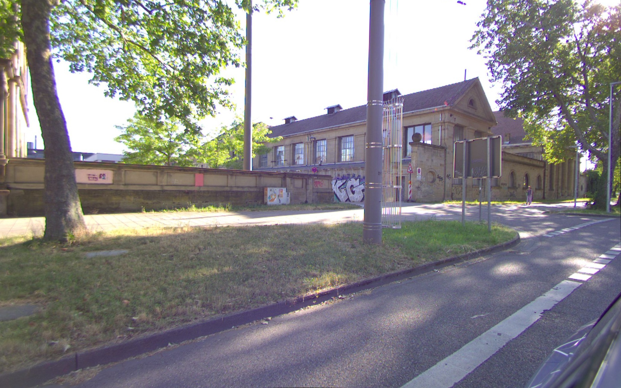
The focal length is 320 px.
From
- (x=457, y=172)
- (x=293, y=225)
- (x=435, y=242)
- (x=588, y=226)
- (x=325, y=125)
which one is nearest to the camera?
(x=435, y=242)

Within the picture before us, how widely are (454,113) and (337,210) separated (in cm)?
1950

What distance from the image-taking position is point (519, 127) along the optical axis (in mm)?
51893

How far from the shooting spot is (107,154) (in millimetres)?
56969

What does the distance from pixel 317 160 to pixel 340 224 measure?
31.6 m

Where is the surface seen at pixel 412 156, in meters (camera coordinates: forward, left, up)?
(24.93, -8.26, 2.52)

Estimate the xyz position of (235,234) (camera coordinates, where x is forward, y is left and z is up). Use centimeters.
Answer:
(783, 173, -104)

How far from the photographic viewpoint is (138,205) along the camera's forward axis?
12248 millimetres

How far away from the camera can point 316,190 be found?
713 inches

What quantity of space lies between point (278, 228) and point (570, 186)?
205 ft

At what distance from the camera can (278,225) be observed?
31.0ft

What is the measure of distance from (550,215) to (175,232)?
1807 cm

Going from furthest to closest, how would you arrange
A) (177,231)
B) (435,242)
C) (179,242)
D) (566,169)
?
(566,169) → (177,231) → (435,242) → (179,242)

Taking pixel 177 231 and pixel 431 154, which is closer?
pixel 177 231

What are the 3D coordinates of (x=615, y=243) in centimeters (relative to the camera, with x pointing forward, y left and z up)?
(877, -845, -140)

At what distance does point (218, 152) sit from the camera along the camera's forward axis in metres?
28.0

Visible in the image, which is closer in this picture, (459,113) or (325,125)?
(459,113)

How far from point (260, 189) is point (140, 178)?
5342 mm

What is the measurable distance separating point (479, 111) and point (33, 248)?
34101 mm

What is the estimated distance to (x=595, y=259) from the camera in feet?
22.6

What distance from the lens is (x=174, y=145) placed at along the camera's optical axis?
61.8 ft

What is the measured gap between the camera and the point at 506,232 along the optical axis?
31.1 feet

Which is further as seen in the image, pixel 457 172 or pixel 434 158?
pixel 434 158
